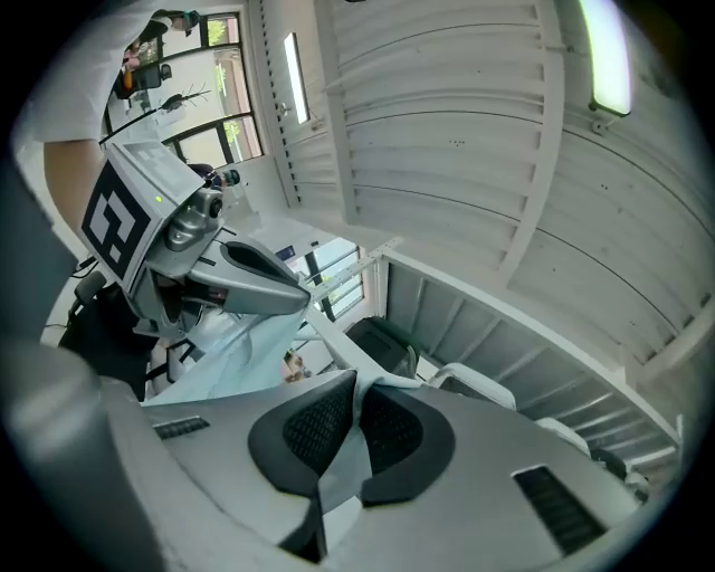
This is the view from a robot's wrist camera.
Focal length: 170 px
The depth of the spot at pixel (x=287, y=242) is 3.73 meters.
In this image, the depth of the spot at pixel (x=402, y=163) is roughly 1.39 meters.
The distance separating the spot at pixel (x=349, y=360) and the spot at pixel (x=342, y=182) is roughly 2.08 meters.
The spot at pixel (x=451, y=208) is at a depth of 1.32 meters.
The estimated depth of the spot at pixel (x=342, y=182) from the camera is 1.89 meters.
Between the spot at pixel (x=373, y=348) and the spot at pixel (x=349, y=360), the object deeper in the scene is the spot at pixel (x=373, y=348).
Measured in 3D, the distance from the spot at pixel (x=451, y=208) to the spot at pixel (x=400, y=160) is 0.68 meters.
